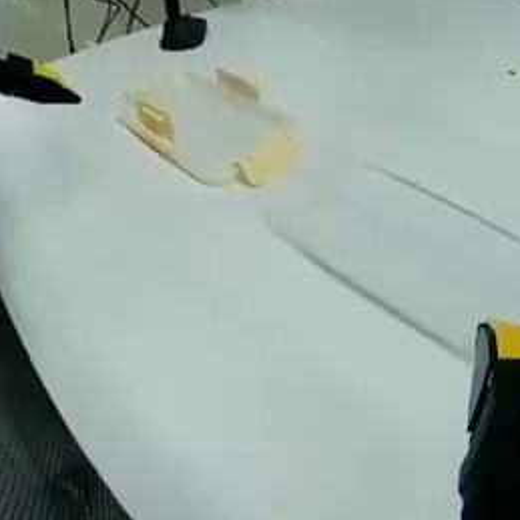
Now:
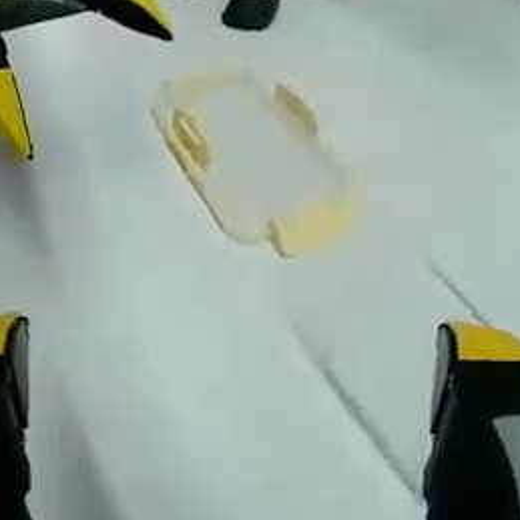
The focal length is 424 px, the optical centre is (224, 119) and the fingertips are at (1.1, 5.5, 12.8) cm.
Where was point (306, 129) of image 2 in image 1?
[249, 97]
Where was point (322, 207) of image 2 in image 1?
[277, 148]
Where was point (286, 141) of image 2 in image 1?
[237, 112]
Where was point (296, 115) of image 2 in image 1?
[239, 92]
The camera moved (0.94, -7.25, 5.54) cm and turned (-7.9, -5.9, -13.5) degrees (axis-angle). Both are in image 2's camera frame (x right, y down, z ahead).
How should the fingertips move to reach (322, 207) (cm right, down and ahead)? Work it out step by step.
Match in image 1: (277, 148)
Lens distortion: small
With the camera's turn undone = (277, 148) rotated by (7.9, 5.9, 13.5) degrees = (320, 107)
Disparity in y = 107 - 207 = -100 px
Pixels from centre = 107 - 119 = -12 px
Depth = (focal length × move down - pixels from centre × move ahead) / disparity = (424 × (-7.25) - (-12) × 5.54) / (-100) = (-3074 - (-66.48)) / (-100) = -3007.52 / (-100) = 30.1 cm
Right of the camera ≈ 7.2 cm
Down from the camera ≈ 6.5 cm
Offset = (right, down, depth) - fingertips = (7.2, 6.5, 30.1) - (1.1, 5.5, 12.8) = (6.1, 1.0, 17.3) cm
Between the fingers? no
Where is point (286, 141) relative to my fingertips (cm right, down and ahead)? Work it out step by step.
Match in image 1: (237, 112)
Lens distortion: small
With the camera's turn undone = (237, 112) rotated by (7.9, 5.9, 13.5) degrees = (289, 62)
Disparity in y = 62 - 141 = -79 px
Pixels from centre = 62 - 119 = -57 px
Depth = (focal length × move down - pixels from centre × move ahead) / disparity = (424 × (-7.25) - (-57) × 5.54) / (-79) = (-3074 - (-315.78)) / (-79) = -2758.22 / (-79) = 34.9 cm
Right of the camera = (x - centre x) × depth / focal length = (286 - 224) × 34.9 / 424 = 5.1 cm
Down from the camera = (y - centre y) × depth / focal length = (141 - 119) × 34.9 / 424 = 1.8 cm
Offset = (right, down, depth) - fingertips = (5.1, 1.8, 34.9) - (1.1, 5.5, 12.8) = (4.0, -3.7, 22.1) cm
Between the fingers? no
